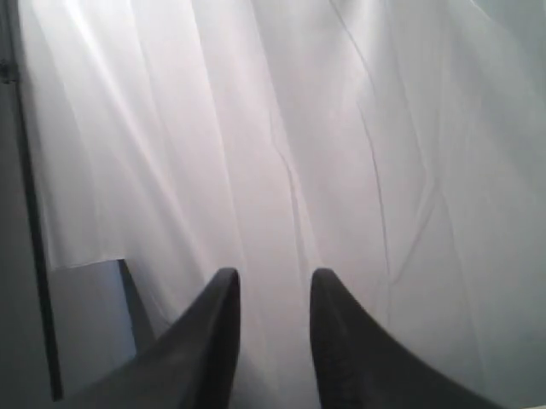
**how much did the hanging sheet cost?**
there's no way to tell what the sheet cost from this photo.

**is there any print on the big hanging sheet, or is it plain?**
it's plain with no print, just some creases and folds running down it.

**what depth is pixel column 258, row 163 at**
Around 74.9 cm.

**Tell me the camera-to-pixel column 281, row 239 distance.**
Around 75.8 cm.

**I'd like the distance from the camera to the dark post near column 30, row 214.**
Around 73.5 cm.

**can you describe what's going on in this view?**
a large pale sheet hangs across most of the view, with light coming through it. there's a thin dark upright and a grey area on the left, and two dark, blurry gripper fingers poke up from the bottom. nothing is being held between the fingers.

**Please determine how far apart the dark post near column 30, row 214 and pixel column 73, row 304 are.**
Around 22.8 cm.

